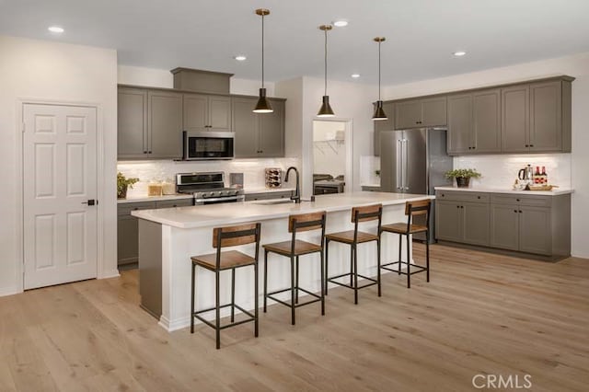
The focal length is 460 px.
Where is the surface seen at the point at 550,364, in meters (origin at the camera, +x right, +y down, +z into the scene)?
(1.69, 1.12, 3.06)

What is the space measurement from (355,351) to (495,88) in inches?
196

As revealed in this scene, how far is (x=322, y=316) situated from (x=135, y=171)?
3.75m

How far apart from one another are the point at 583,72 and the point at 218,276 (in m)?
5.59

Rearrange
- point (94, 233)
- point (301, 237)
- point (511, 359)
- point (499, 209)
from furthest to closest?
point (499, 209) → point (94, 233) → point (301, 237) → point (511, 359)

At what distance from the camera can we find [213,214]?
3.90 meters

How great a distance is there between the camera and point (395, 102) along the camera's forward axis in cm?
809

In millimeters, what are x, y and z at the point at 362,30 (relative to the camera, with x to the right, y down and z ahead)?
(714, -1745, 4891)

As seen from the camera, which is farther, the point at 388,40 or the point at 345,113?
the point at 345,113

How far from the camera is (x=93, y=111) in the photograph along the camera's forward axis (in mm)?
5371

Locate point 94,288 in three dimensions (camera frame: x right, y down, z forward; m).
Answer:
(-2.17, 1.00, 5.02)

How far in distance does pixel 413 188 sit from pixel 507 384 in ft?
15.8

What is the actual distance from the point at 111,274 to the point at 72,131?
5.69 feet

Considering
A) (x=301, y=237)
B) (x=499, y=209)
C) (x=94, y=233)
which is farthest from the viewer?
(x=499, y=209)

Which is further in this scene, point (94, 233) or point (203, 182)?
point (203, 182)

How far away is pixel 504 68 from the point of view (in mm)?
6840

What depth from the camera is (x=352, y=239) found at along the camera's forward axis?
14.5 ft

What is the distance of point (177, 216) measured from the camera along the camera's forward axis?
3783 mm

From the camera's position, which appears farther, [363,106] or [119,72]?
[363,106]

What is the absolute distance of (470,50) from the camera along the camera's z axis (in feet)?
19.0

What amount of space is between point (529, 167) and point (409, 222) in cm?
281

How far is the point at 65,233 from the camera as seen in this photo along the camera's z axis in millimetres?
5238

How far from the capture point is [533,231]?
616cm
